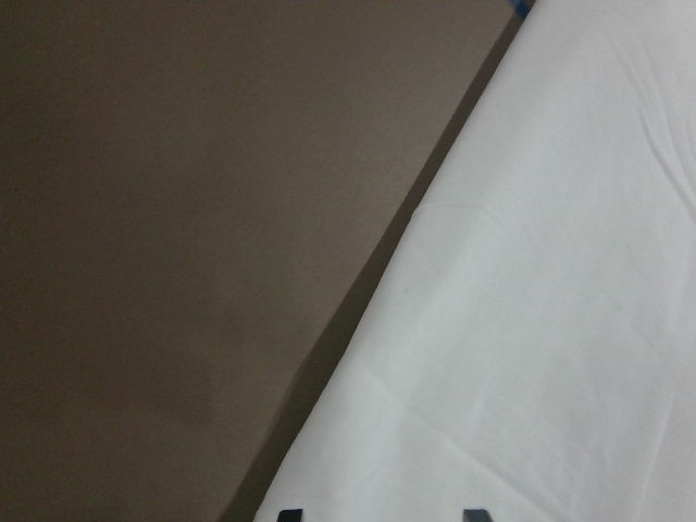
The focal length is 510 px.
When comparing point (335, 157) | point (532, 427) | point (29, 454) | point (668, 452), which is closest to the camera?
point (29, 454)

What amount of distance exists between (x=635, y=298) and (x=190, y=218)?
0.28 metres

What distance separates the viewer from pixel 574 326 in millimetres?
295

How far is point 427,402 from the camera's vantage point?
0.24m

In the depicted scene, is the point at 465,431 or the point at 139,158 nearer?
the point at 139,158

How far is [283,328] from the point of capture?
210 millimetres

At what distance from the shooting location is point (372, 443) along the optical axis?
0.734 feet

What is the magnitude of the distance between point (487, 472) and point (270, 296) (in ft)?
0.48

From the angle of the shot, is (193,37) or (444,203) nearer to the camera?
(193,37)

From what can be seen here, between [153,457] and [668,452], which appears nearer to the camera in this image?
[153,457]

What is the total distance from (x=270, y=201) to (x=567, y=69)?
20.9 cm

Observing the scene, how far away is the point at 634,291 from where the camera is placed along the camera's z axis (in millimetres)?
322

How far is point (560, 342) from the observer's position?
11.36 inches

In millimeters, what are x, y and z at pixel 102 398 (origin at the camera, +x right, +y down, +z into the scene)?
(-86, 47, 177)

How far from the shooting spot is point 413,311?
238mm

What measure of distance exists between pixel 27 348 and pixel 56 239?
37mm

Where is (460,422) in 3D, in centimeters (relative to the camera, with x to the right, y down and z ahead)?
(5.5, 7.8, 25.0)

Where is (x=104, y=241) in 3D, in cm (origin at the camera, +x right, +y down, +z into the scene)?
(-8.6, -0.8, 17.9)

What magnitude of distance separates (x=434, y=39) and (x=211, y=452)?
0.713 feet

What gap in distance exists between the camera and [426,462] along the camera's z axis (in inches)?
9.39

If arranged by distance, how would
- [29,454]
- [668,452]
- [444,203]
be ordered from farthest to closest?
1. [668,452]
2. [444,203]
3. [29,454]

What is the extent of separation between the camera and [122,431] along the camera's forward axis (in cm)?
17.9

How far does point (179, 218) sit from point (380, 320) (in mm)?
97
